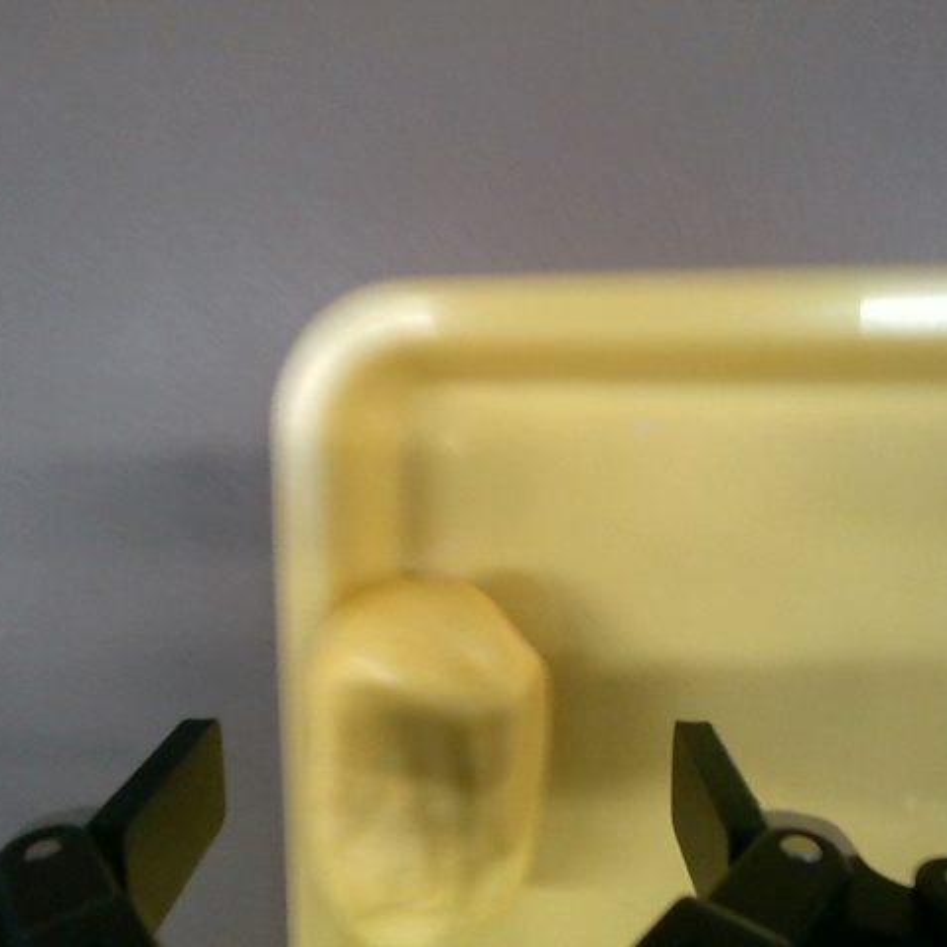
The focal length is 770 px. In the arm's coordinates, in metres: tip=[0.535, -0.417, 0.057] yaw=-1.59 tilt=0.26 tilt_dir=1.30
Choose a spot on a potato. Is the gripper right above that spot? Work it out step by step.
Potato: pixel (427, 758)
Going straight down, the gripper lands at: (483, 727)
Gap right in the picture ≈ -0.014 m
Gap up in the picture ≈ -0.007 m
Picture right, in the arm's axes = (cos(yaw), sin(yaw)) = (cos(-1.59), sin(-1.59)) = (-0.019, -1.000)
Picture up, in the arm's axes = (-sin(yaw), cos(yaw)) = (1.000, -0.019)
Move = gap right × picture right + gap up × picture up = -0.014 × (-0.019, -1.000) + (-0.007) × (1.000, -0.019) = (-0.007, 0.014) m
Goal = tip + move = (0.535, -0.417) + (-0.007, 0.014) = (0.528, -0.403) m
Distance to move = √((-0.007)² + 0.014²) = 0.016 m
Lined up (within 0.02 m)? 0.016 < 0.02, so yes
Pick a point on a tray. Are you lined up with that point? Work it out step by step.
Tray: pixel (748, 533)
Going straight down, the gripper lands at: (483, 727)
Gap right in the picture ≈ 0.065 m
Gap up in the picture ≈ 0.045 m
Picture right, in the arm's axes = (cos(yaw), sin(yaw)) = (cos(-1.59), sin(-1.59)) = (-0.019, -1.000)
Picture up, in the arm's axes = (-sin(yaw), cos(yaw)) = (1.000, -0.019)
Move = gap right × picture right + gap up × picture up = 0.065 × (-0.019, -1.000) + 0.045 × (1.000, -0.019) = (0.044, -0.066) m
Goal = tip + move = (0.535, -0.417) + (0.044, -0.066) = (0.579, -0.483) m
Distance to move = √(0.044² + (-0.066)²) = 0.079 m
Lined up (within 0.02 m)? 0.079 ≥ 0.02, so no
